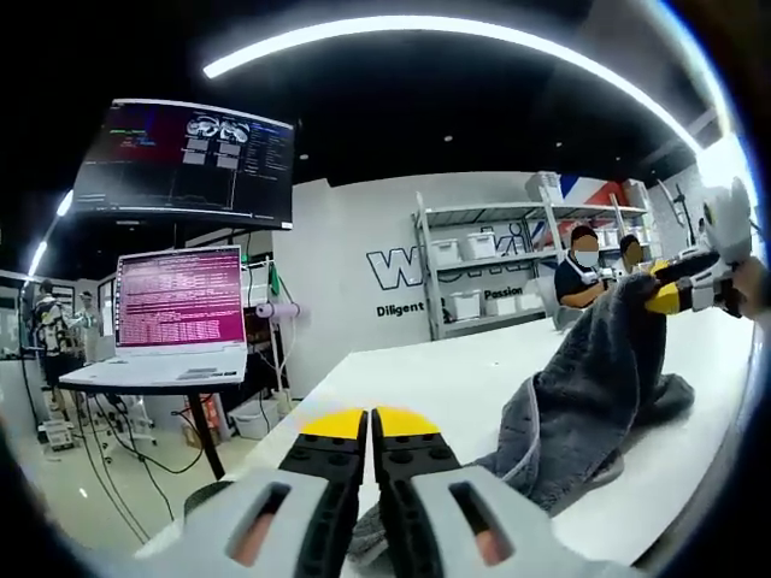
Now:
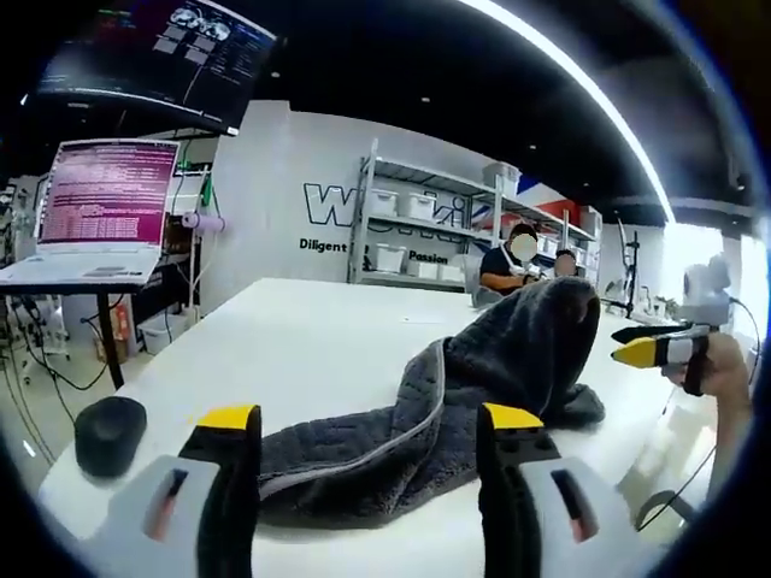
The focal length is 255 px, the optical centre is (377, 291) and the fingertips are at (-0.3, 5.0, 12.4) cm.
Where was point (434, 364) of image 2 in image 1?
[527, 403]
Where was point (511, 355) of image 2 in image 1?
[597, 371]
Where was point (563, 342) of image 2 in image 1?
[640, 342]
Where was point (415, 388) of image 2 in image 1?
[513, 430]
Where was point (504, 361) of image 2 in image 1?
[592, 379]
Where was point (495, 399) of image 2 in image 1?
[589, 418]
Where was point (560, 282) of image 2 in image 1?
[626, 283]
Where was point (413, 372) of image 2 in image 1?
[510, 415]
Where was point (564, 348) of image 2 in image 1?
[642, 347]
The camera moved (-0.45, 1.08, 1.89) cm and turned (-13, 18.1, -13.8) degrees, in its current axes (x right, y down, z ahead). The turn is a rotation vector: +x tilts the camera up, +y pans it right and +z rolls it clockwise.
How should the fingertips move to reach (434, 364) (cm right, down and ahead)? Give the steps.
Same point in image 1: (527, 403)
Lens distortion: too large to triangulate
Depth by eye ≈ 24.3 cm
Right of the camera ≈ 5.7 cm
Down from the camera ≈ 7.3 cm
Offset = (right, down, depth) − fingertips = (5.7, 7.3, 24.3) − (-0.3, 5.0, 12.4) = (6.0, 2.3, 11.9) cm
Between the fingers? no
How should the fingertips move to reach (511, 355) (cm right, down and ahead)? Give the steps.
Same point in image 1: (597, 371)
Lens distortion: too large to triangulate
Depth by eye ≈ 24.7 cm
Right of the camera ≈ 14.9 cm
Down from the camera ≈ 7.1 cm
Offset = (right, down, depth) − fingertips = (14.9, 7.1, 24.7) − (-0.3, 5.0, 12.4) = (15.2, 2.1, 12.3) cm
Between the fingers? no
